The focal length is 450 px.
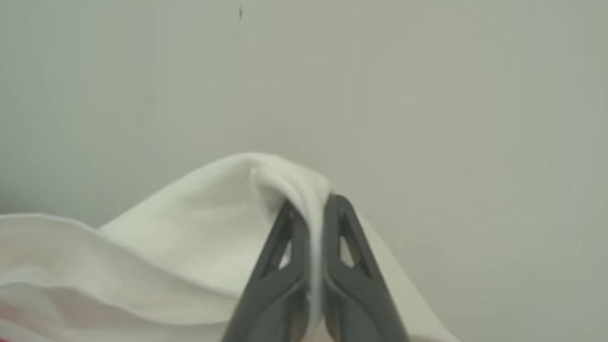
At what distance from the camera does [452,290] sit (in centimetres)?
36.3

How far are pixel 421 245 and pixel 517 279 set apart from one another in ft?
0.25

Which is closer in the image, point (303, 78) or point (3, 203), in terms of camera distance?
point (303, 78)

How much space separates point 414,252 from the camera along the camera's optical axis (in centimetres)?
36.6

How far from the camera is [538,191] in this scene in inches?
12.40

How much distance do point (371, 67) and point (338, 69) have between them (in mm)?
26

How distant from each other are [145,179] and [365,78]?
9.75 inches

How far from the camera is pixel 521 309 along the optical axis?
34.3 centimetres

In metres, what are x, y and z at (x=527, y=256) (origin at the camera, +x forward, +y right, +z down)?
(0.329, 0.166, 0.064)

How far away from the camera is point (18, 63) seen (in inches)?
19.17

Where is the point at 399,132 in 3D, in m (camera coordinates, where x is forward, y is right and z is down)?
(0.344, 0.073, -0.029)

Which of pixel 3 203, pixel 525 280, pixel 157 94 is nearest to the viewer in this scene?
pixel 525 280

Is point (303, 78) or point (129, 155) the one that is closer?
point (303, 78)

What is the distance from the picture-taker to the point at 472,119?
32.3 cm

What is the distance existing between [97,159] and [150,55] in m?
0.14

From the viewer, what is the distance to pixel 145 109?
435 millimetres

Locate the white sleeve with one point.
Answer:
(184,246)

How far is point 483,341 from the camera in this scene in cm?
36.5
